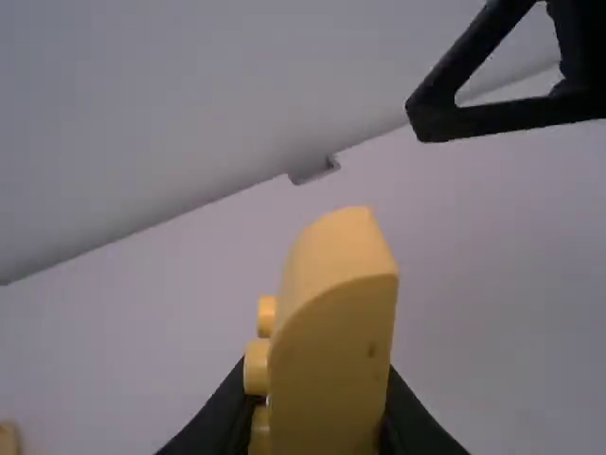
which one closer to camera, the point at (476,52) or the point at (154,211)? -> The point at (476,52).
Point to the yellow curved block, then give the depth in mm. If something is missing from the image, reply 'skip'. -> (331,332), 56 mm
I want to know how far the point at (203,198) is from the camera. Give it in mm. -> 487 mm.
